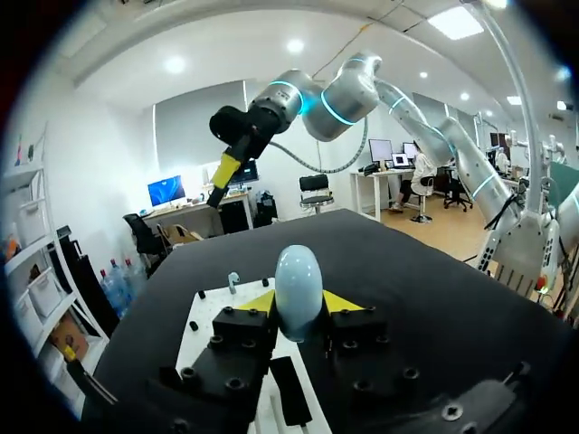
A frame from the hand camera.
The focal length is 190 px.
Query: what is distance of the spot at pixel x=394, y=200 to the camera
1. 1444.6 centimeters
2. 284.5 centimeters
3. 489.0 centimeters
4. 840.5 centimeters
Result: 2
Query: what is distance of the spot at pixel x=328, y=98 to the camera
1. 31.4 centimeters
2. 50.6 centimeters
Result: 1
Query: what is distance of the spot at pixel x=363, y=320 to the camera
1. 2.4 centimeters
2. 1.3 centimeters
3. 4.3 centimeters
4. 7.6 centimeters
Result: 4
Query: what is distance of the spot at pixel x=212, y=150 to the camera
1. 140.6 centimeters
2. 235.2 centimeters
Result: 2
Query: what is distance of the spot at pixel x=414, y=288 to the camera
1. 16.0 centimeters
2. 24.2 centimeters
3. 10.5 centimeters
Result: 2
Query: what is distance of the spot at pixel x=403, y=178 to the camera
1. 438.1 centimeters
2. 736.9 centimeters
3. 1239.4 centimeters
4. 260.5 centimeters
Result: 4
